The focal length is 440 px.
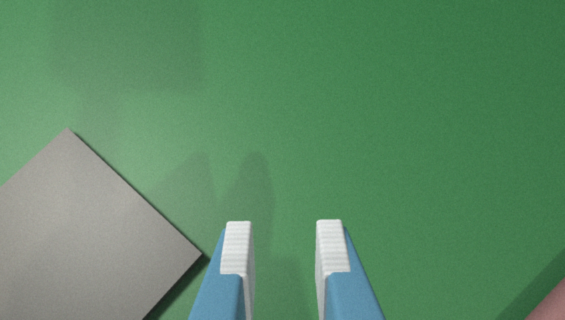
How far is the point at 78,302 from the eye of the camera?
184 millimetres

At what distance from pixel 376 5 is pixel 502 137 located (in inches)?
3.76

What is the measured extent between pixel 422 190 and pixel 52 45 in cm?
21.2

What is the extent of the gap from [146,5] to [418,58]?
0.502 ft

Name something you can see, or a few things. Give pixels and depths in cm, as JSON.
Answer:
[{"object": "tile", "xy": [84, 241], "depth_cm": 19.4}]

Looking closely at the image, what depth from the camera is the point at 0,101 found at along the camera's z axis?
233 millimetres

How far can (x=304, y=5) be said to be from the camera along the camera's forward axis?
24.1cm

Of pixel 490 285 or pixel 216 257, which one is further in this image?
pixel 490 285

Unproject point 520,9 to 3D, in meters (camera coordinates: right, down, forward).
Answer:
(0.125, -0.079, 0.229)

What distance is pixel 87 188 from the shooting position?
20.4 cm

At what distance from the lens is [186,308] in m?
0.18

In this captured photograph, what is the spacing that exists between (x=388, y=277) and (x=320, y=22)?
13.6 centimetres

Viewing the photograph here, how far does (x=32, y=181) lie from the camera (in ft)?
0.68

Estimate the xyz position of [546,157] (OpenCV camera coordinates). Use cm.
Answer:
(11.9, -0.1, 19.8)

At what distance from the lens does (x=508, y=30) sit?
0.23 m

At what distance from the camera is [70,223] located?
19.8 cm

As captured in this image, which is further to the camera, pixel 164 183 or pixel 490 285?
pixel 164 183

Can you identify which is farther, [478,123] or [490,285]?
[478,123]
